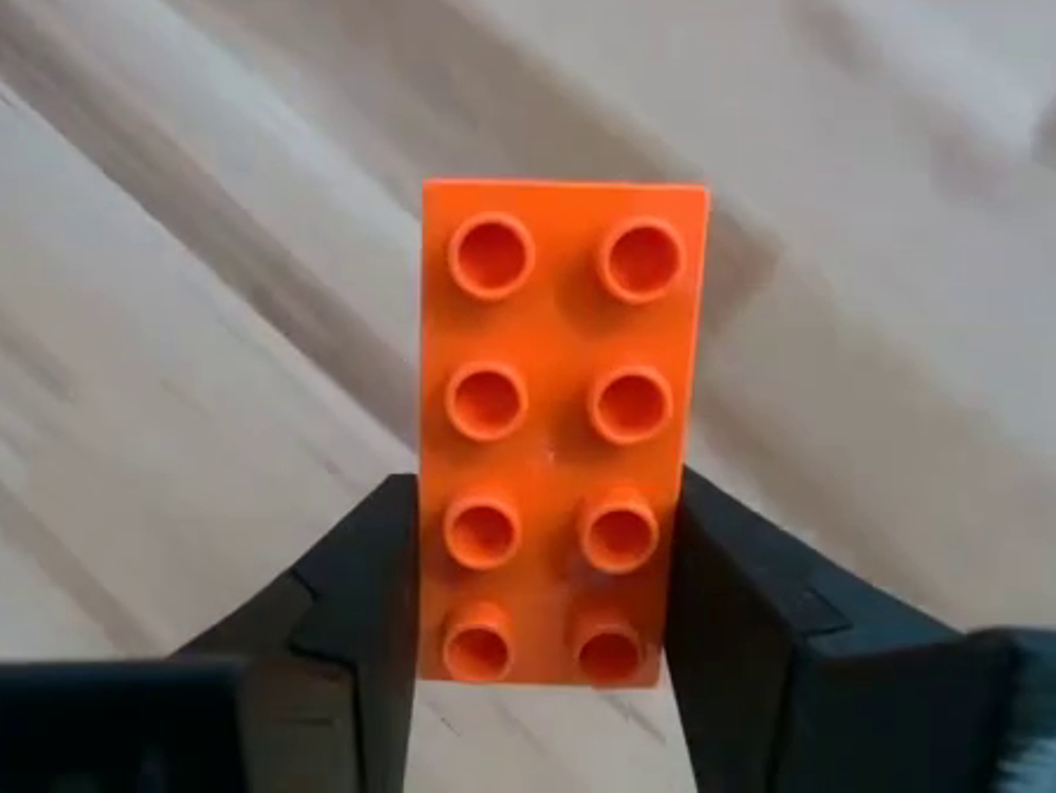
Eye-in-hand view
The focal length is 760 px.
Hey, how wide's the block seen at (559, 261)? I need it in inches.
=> About 1.2 in.
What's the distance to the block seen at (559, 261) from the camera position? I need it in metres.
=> Looks like 0.083 m.
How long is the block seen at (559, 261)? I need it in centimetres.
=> Around 5.9 cm, longest side.
